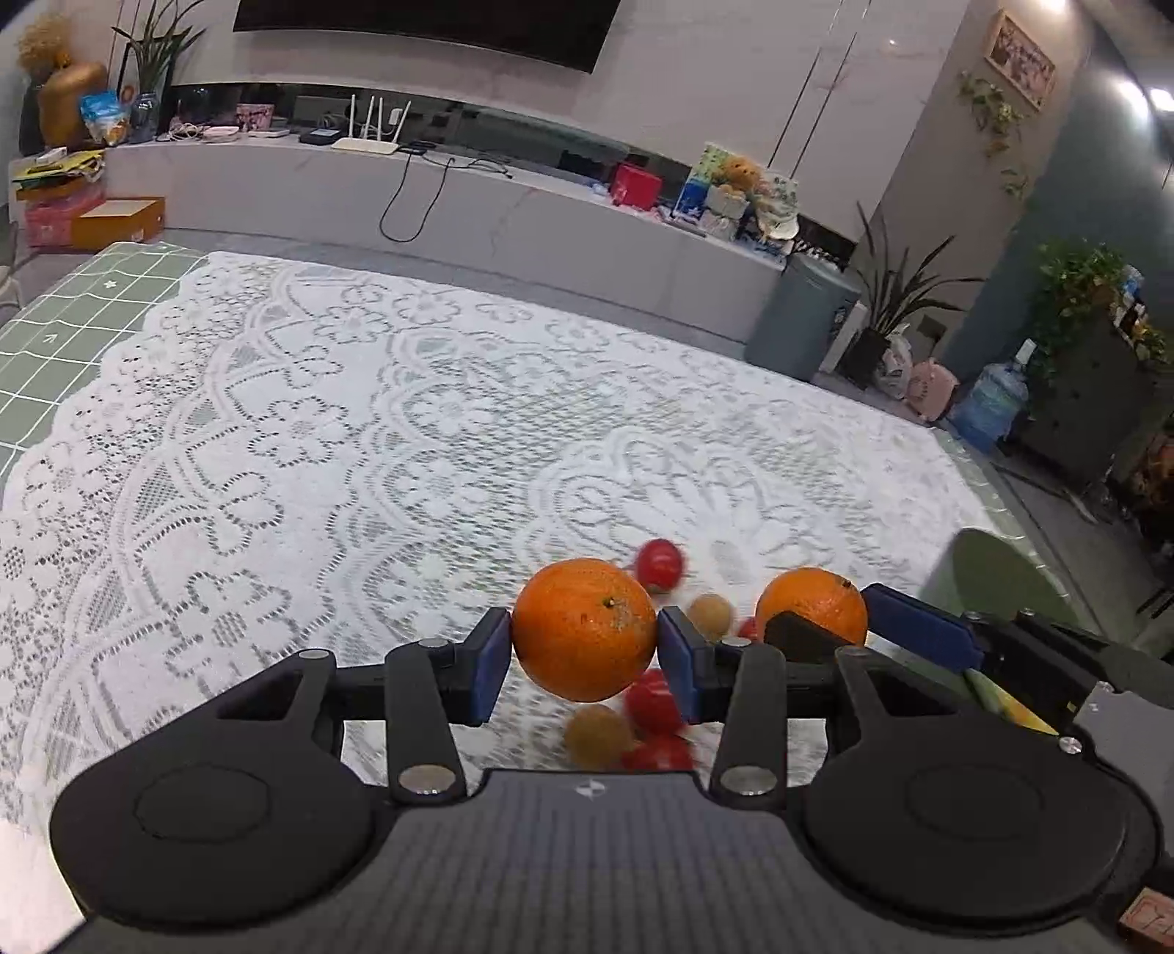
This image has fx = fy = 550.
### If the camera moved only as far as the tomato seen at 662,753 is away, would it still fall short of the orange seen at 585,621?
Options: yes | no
no

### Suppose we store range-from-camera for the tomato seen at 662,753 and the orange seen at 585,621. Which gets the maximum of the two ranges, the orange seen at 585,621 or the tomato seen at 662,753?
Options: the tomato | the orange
the tomato

